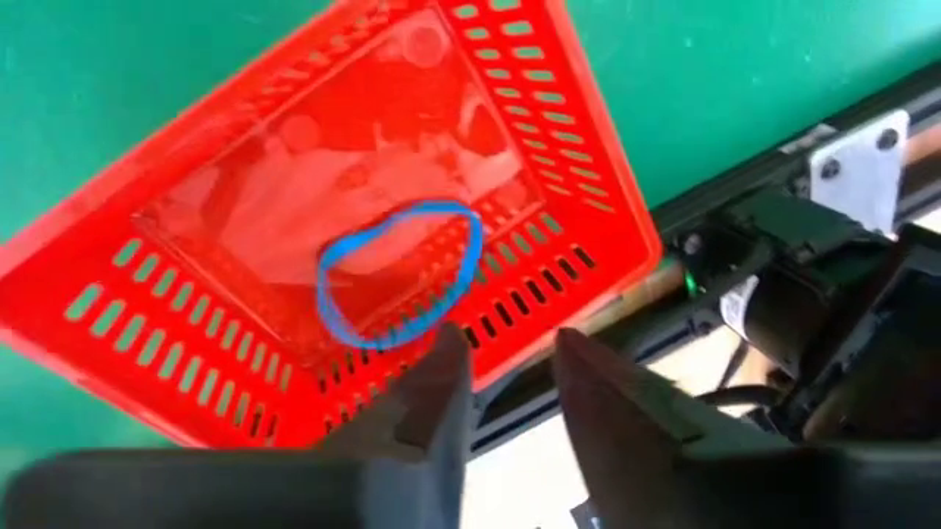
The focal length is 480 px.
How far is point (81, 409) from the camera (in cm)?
18.5
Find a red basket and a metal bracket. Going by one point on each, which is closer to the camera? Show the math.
Red basket: pixel (366, 216), depth ≈ 17.9 cm
Metal bracket: pixel (862, 155), depth ≈ 21.0 cm
Compare the depths: 17.9 < 21.0
Closer to the camera: red basket
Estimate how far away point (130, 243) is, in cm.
15.7
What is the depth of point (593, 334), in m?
0.243
